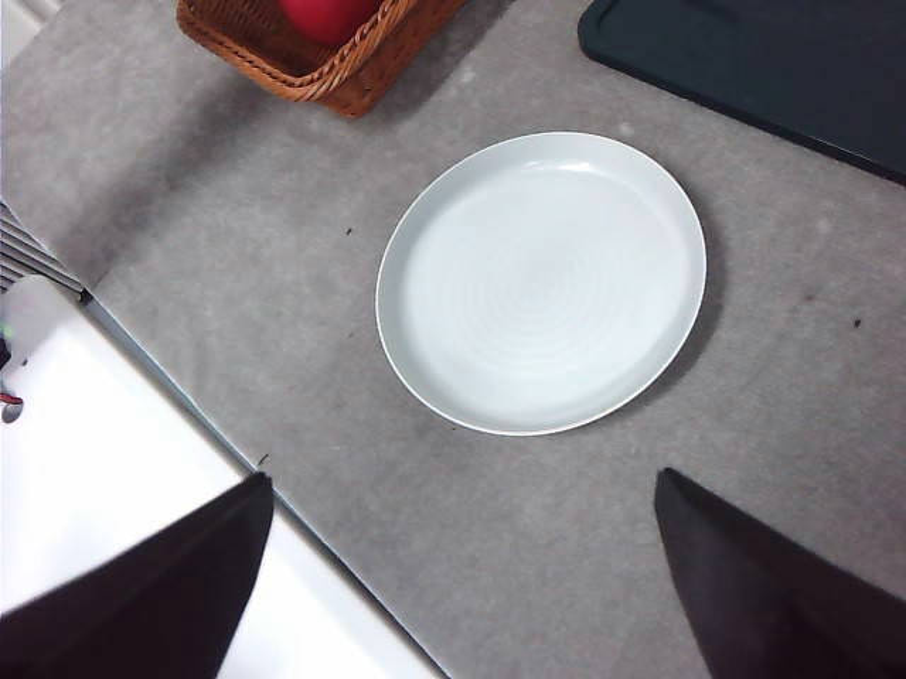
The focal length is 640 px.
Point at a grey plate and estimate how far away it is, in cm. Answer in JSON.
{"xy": [542, 282], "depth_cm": 36.5}
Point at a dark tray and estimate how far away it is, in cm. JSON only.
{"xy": [765, 64], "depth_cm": 36.8}
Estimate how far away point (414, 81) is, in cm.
46.0
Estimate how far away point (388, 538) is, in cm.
34.3
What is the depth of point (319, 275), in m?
0.42
